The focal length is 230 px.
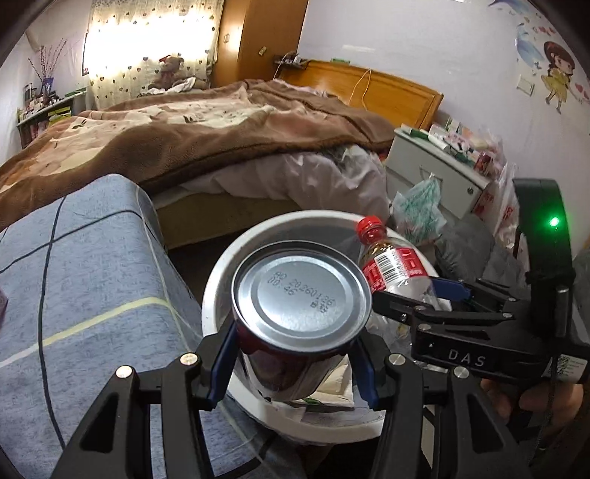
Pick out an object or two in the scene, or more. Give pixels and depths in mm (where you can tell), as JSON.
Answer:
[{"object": "white cabinet", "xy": [438, 173], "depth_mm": 659}, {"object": "red can", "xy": [301, 315], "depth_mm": 71}, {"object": "blue checked cushion", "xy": [77, 282]}, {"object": "white bin", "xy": [220, 274], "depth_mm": 201}]

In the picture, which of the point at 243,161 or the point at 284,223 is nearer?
the point at 284,223

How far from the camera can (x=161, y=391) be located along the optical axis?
55mm

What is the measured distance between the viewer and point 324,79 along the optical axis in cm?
136.7

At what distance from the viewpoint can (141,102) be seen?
1.12 m

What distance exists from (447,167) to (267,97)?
113.6 cm

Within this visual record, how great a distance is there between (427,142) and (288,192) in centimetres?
55.9

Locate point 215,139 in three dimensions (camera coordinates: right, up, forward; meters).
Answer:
(-0.197, 0.253, 0.516)

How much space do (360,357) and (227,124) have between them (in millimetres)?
850

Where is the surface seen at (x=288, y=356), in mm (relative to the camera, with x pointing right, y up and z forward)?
(-2, -36, 65)

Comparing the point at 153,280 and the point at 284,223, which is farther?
the point at 284,223

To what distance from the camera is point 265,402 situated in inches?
5.11

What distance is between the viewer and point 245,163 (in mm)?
541

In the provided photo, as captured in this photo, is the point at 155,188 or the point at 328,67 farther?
the point at 328,67

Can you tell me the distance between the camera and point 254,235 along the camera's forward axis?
238 millimetres

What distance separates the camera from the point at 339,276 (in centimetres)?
8.6

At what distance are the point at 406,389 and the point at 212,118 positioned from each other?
996mm

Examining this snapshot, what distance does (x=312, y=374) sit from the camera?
7.5 cm
